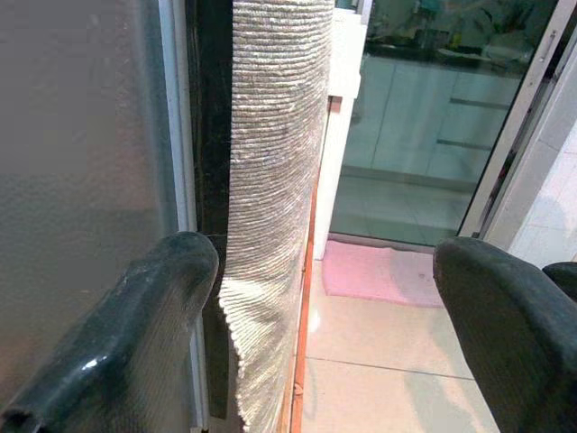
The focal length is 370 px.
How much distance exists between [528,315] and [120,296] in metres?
0.073

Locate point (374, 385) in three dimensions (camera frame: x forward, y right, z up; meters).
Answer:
(1.013, 0.218, -0.463)

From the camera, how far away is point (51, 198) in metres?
0.134

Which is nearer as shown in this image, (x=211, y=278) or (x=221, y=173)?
(x=211, y=278)

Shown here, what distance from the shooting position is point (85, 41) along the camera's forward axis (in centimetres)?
10.4

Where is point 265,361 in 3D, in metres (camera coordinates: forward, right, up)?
(0.181, -0.015, -0.071)

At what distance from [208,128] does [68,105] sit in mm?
45

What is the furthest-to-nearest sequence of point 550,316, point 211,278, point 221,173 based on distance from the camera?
point 221,173 > point 211,278 > point 550,316

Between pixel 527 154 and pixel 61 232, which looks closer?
pixel 61 232

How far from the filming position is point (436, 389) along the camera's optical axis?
1.029 meters

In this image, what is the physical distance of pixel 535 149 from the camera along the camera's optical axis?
1253mm

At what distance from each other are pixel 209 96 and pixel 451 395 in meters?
1.147

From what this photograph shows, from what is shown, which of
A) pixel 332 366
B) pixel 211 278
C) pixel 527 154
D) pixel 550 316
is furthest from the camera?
pixel 527 154

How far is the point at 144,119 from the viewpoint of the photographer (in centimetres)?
11.5

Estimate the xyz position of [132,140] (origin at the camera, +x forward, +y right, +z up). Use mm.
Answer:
(119, -54, 26)

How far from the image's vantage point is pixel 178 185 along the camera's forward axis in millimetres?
127

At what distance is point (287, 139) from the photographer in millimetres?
131

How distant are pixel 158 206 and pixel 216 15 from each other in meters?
0.067

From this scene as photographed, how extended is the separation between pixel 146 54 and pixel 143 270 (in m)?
0.068

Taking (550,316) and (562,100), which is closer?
(550,316)

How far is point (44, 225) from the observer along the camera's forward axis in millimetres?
141

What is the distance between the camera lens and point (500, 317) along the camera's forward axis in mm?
71

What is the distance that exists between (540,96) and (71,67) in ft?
4.834
